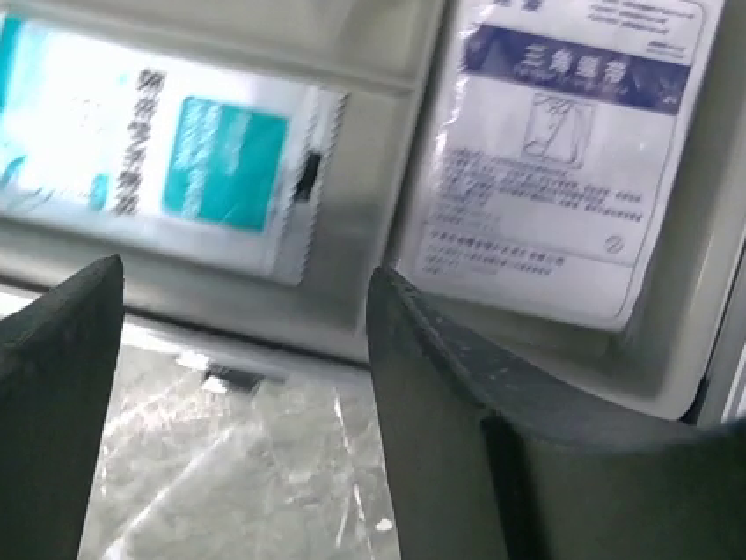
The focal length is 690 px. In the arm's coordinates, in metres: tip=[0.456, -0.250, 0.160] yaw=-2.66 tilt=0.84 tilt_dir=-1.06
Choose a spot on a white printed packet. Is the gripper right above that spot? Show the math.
White printed packet: pixel (577, 58)
Going straight down, the gripper lands at: (259, 248)
Offset right in the picture ≈ 0.083 m
Offset up in the picture ≈ 0.053 m
Picture right, in the arm's axes = (cos(yaw), sin(yaw)) = (cos(-2.66), sin(-2.66)) = (-0.886, -0.463)
Picture up, in the arm's axes = (-sin(yaw), cos(yaw)) = (0.463, -0.886)
Move = offset right * picture right + offset up * picture up = 0.083 * (-0.886, -0.463) + 0.053 * (0.463, -0.886) = (-0.049, -0.085) m
New position = tip + move = (0.456, -0.250) + (-0.049, -0.085) = (0.407, -0.335) m
Length of the move = sqrt((-0.049)^2 + (-0.085)^2) = 0.098 m
Lined up (within 0.02 m)? 0.098 >= 0.02, so no
